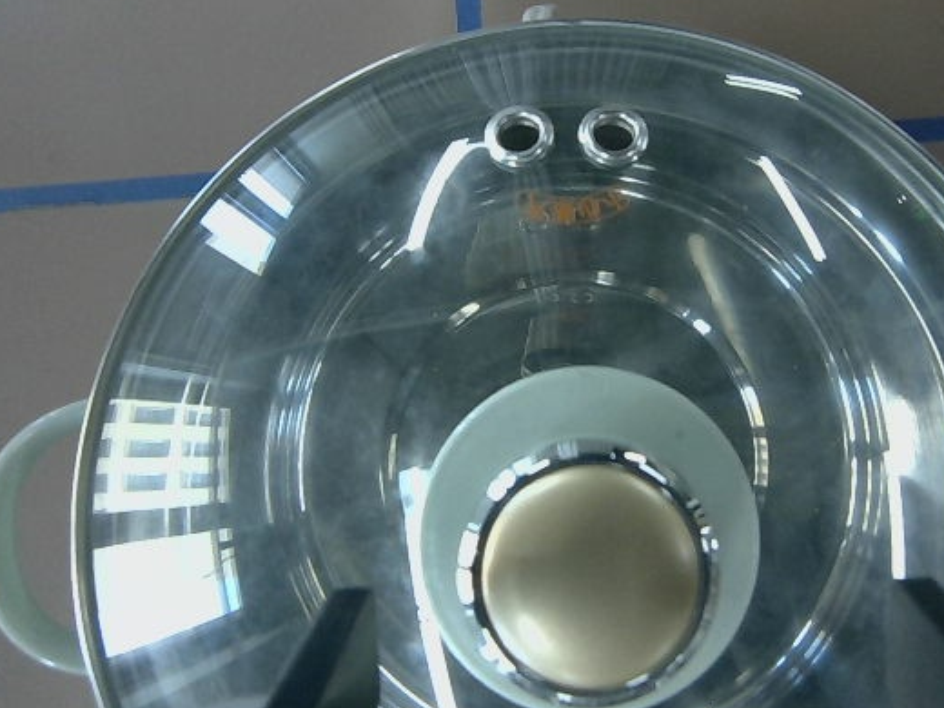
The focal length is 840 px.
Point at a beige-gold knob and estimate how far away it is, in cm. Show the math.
Pixel: (590, 570)
Opposite edges: (517, 491), (663, 665)
Span in pixels = √((663 - 517)² + (665 - 491)²) = 227 px
Real span ≈ 3.7 cm
Depth = focal length × real span / span in pixels = 840 × 3.7 / 227 = 13.7 cm
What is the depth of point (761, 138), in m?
0.21
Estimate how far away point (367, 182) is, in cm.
21.3
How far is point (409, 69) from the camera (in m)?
0.20
